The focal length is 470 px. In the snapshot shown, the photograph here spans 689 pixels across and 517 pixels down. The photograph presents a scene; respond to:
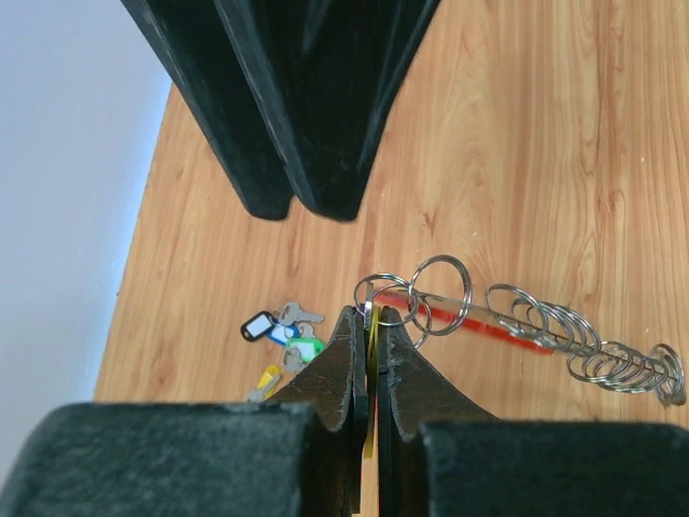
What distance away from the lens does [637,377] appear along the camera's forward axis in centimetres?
27.5

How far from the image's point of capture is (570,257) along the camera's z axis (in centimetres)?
32.1

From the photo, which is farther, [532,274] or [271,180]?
[532,274]

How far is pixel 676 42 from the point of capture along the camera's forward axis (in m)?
0.32

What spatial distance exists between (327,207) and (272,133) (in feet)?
0.07

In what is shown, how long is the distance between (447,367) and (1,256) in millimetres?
581

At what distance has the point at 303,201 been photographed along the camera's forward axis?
107 millimetres

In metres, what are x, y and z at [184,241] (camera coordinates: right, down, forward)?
(-0.210, -0.022, 0.629)

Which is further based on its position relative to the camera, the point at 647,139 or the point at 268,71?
the point at 647,139

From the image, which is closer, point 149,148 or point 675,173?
point 675,173

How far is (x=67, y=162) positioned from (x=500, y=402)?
2.155 ft

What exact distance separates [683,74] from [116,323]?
2.318 ft

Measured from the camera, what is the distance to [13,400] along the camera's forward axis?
618mm

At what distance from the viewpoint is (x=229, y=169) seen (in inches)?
4.95

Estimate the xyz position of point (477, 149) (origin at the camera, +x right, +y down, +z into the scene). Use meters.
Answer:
(0.115, -0.094, 0.393)

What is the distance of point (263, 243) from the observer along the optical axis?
20.84 inches

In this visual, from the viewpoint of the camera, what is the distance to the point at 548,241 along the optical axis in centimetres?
33.4

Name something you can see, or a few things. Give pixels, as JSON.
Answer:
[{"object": "red keyring", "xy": [482, 321]}]
